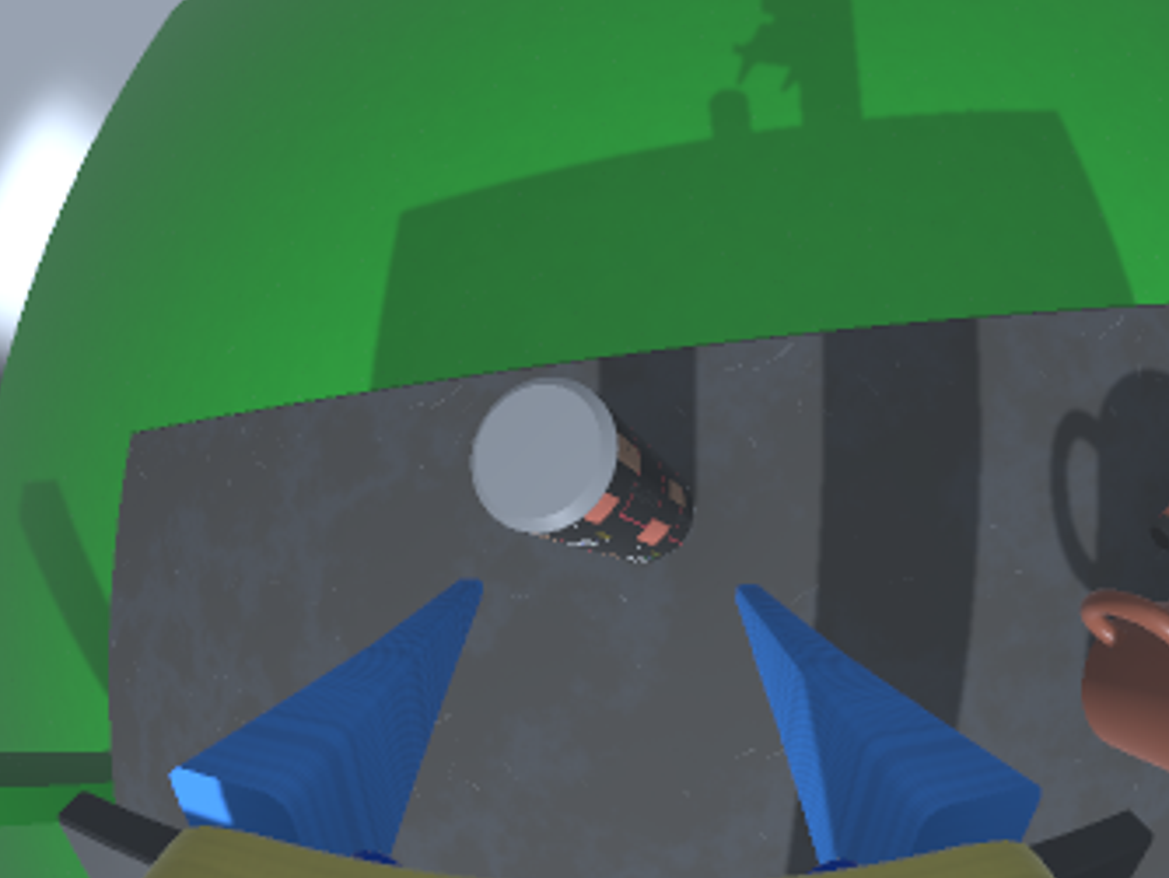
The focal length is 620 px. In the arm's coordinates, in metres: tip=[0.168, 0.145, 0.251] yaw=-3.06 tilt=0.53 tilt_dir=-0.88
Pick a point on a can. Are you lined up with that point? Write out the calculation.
Can: at (579, 473)
Spot straight below the gripper: (728, 600)
Error right in the picture ≈ -0.027 m
Error up in the picture ≈ 0.037 m
Picture right, in the arm's axes = (cos(yaw), sin(yaw)) = (cos(-3.06), sin(-3.06)) = (-0.997, -0.082)
Picture up, in the arm's axes = (-sin(yaw), cos(yaw)) = (0.082, -0.997)
Move = error right × picture right + error up × picture up = -0.027 × (-0.997, -0.082) + 0.037 × (0.082, -0.997) = (0.030, -0.035) m
New position = tip + move = (0.168, 0.145) + (0.030, -0.035) = (0.198, 0.110) m
Distance to move = √(0.030² + (-0.035)²) = 0.046 m
Lined up (within 0.02 m)? 0.046 ≥ 0.02, so no
